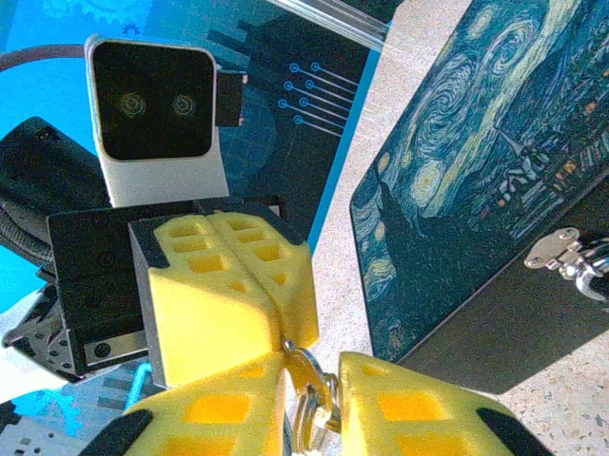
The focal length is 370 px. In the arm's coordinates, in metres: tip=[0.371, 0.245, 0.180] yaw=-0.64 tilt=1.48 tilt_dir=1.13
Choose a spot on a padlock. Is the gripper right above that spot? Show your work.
Padlock: at (320, 398)
Where the gripper would land: (311, 369)
Error right in the picture ~ 0.003 m
Error up in the picture ~ -0.009 m
Picture right, in the arm's axes = (cos(yaw), sin(yaw)) = (cos(-0.64), sin(-0.64)) = (0.802, -0.597)
Picture up, in the arm's axes = (-sin(yaw), cos(yaw)) = (0.597, 0.802)
Move = error right * picture right + error up * picture up = 0.003 * (0.802, -0.597) + (-0.009) * (0.597, 0.802) = (-0.003, -0.009) m
Target = tip + move = (0.371, 0.245) + (-0.003, -0.009) = (0.368, 0.236) m
Distance to move = sqrt((-0.003)**2 + (-0.009)**2) = 0.009 m
Lined up (within 0.02 m)? 0.009 < 0.02, so yes
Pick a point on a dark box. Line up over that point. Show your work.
Dark box: at (477, 161)
Where the gripper would land: (311, 369)
Error right in the picture ~ 0.029 m
Error up in the picture ~ 0.120 m
Picture right, in the arm's axes = (cos(yaw), sin(yaw)) = (cos(-0.64), sin(-0.64)) = (0.802, -0.597)
Picture up, in the arm's axes = (-sin(yaw), cos(yaw)) = (0.597, 0.802)
Move = error right * picture right + error up * picture up = 0.029 * (0.802, -0.597) + 0.120 * (0.597, 0.802) = (0.095, 0.079) m
Target = tip + move = (0.371, 0.245) + (0.095, 0.079) = (0.466, 0.324) m
Distance to move = sqrt(0.095**2 + 0.079**2) = 0.124 m
Lined up to begin with (within 0.02 m)? 0.124 >= 0.02, so no
